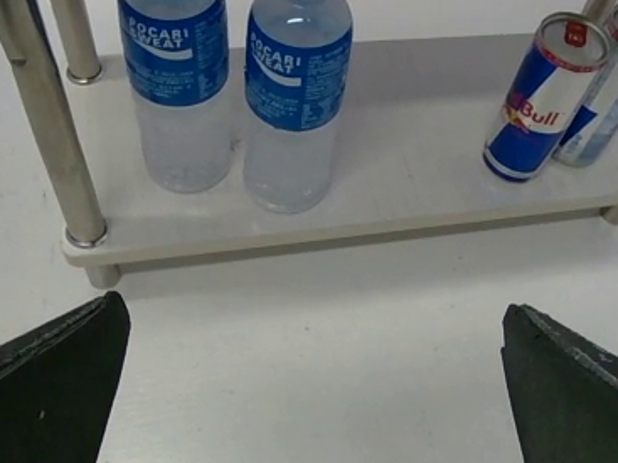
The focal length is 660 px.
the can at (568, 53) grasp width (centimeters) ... 4.7
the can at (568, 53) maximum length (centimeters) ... 13.3
